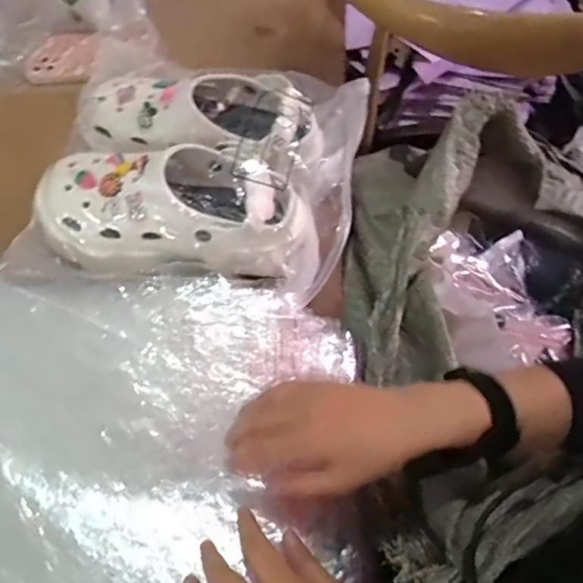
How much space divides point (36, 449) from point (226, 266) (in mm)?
230

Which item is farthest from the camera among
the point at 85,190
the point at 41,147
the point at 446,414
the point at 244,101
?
the point at 41,147

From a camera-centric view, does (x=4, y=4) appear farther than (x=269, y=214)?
Yes

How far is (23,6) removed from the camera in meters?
0.666

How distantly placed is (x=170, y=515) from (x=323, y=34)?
59.7 centimetres

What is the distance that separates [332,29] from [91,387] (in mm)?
540

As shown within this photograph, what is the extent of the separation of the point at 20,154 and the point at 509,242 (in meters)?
0.640

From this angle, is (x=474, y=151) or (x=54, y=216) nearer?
(x=54, y=216)

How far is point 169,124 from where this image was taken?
20.43 inches

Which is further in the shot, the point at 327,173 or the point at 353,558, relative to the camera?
the point at 327,173

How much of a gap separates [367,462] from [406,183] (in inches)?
19.13

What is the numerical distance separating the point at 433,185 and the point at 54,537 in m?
0.495

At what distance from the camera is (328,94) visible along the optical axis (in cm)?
54.4

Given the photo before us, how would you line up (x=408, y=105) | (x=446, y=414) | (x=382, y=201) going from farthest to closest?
(x=408, y=105), (x=382, y=201), (x=446, y=414)

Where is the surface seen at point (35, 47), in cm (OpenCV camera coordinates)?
(-32.9, -31.4, 65.9)

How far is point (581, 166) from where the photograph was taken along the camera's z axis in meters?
0.768

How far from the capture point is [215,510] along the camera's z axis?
41.2 centimetres

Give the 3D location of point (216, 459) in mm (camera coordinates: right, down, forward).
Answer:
(-62, 139, 426)

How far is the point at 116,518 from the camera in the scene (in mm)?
405

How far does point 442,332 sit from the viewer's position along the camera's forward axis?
20.28 inches

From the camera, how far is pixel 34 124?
62.7 centimetres

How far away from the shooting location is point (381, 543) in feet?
1.463

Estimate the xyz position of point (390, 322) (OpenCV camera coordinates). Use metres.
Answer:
(0.104, 0.033, 0.540)
